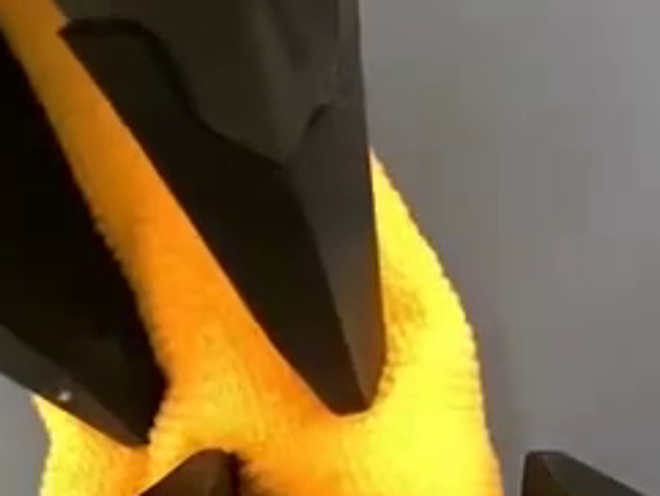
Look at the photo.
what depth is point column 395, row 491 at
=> About 9.5 cm.
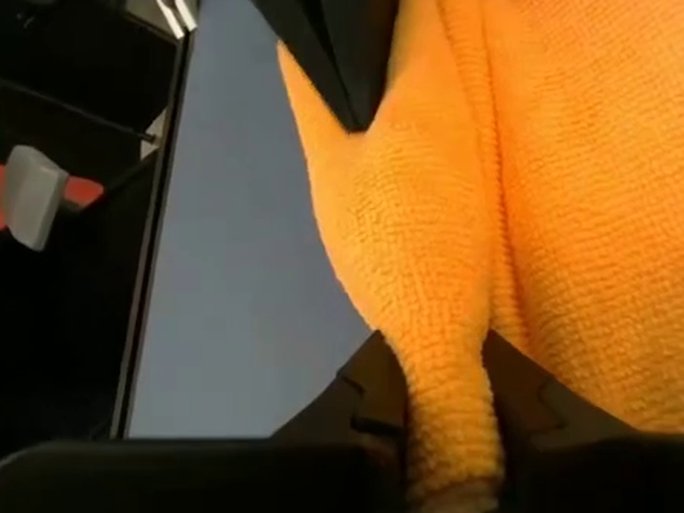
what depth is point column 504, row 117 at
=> About 12.4 cm.
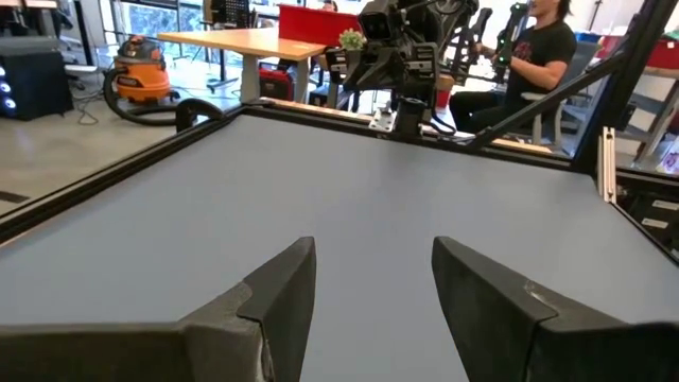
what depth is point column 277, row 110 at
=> About 75.5 cm.
